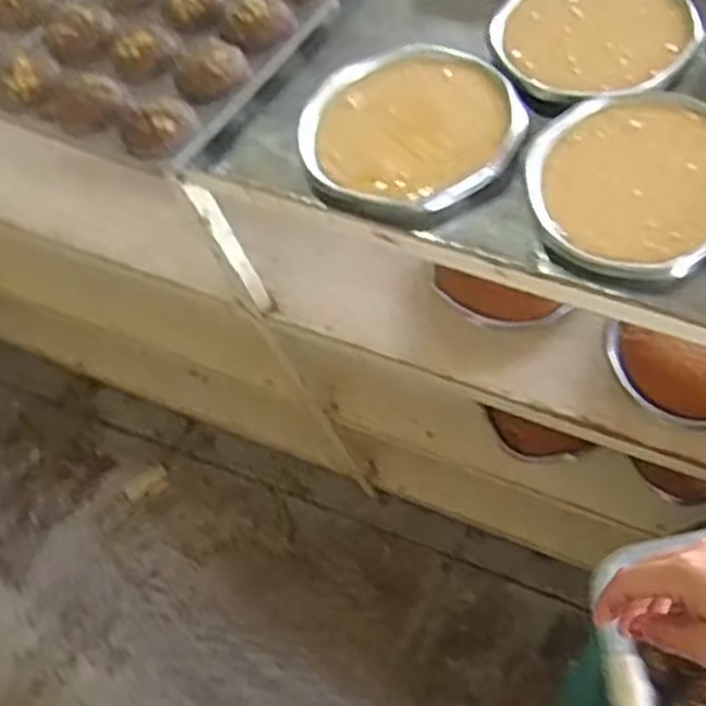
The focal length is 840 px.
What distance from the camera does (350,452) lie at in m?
1.461

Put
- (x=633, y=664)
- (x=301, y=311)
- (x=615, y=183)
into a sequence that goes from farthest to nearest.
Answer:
1. (x=301, y=311)
2. (x=615, y=183)
3. (x=633, y=664)

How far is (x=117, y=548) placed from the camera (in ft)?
5.452

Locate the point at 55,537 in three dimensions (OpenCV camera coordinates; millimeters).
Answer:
(-538, 349, 1709)

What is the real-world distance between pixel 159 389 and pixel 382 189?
3.556ft

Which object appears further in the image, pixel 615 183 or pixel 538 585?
pixel 538 585

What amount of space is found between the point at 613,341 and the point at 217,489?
0.966 meters

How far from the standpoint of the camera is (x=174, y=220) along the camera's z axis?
1.221 m

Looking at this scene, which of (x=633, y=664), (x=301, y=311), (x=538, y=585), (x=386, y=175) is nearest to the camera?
(x=633, y=664)

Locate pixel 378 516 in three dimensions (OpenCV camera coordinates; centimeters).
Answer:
(5.3, 30.0, 154.4)

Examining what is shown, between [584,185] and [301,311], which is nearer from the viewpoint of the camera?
[584,185]

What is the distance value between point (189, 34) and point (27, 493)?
1122 mm

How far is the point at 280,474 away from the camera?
1637 millimetres

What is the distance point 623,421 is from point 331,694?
787 millimetres

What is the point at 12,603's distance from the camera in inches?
64.67

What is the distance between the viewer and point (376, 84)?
859mm

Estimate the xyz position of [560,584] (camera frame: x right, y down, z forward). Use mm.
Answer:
(359, 401, 1401)

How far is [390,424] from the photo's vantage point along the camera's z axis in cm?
125.8

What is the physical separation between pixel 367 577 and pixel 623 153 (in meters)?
0.968

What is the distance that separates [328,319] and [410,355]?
10.9 cm

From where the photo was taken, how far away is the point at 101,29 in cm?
95.7

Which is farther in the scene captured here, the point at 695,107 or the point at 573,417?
the point at 573,417

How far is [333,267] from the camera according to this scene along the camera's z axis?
1.032 m
